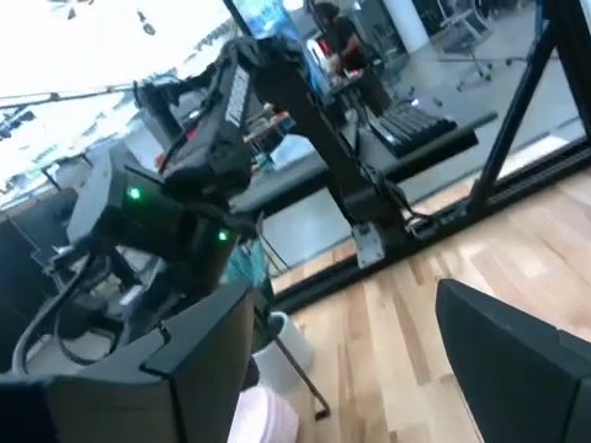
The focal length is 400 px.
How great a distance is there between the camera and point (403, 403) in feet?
1.443

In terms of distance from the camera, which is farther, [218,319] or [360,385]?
[360,385]

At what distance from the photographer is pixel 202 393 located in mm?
69

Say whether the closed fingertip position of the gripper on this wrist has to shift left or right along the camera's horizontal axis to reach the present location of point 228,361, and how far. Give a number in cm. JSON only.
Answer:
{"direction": "left", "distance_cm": 2.8}

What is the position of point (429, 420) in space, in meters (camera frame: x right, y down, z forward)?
(0.139, 0.206, 0.404)

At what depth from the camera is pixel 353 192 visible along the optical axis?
2.121 ft

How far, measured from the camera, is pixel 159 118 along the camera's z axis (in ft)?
3.467

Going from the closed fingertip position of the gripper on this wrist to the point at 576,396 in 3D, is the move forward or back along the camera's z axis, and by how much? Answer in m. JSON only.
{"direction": "back", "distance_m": 0.053}

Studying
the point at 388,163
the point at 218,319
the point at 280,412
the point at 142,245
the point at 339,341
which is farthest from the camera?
the point at 388,163

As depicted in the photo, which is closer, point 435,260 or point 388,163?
point 435,260

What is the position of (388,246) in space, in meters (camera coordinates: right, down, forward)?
(0.164, 0.045, 0.698)

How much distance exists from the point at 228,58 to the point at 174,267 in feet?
0.880

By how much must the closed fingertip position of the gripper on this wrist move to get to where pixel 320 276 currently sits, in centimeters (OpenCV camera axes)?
(3.6, 8.6, 66.6)

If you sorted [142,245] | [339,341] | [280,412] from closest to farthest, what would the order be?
[142,245]
[280,412]
[339,341]

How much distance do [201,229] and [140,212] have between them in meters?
0.052

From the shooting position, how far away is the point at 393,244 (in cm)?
69.5

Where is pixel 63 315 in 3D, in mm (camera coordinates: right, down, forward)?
(-180, 73, 314)

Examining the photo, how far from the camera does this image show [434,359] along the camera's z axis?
0.467 metres

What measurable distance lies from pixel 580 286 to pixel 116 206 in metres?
0.480

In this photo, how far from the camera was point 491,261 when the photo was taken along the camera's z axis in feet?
1.820

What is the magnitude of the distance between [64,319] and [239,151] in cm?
20.2

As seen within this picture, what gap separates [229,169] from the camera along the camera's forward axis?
0.358 metres

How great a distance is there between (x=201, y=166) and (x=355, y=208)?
37.3 centimetres

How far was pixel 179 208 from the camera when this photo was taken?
31.9 centimetres

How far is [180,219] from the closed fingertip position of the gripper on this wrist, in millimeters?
237

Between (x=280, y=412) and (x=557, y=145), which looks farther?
(x=557, y=145)

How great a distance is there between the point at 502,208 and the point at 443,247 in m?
0.118
